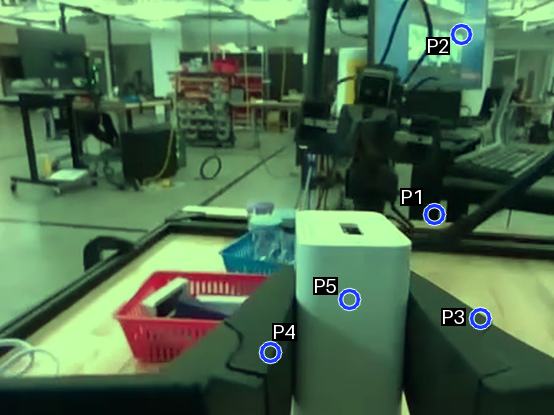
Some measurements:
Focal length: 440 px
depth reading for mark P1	97.3 cm
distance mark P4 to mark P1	97.7 cm
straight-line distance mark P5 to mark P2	129.7 cm
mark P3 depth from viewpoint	7.4 cm
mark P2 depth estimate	117.3 cm
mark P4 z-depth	6.5 cm
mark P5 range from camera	8.3 cm
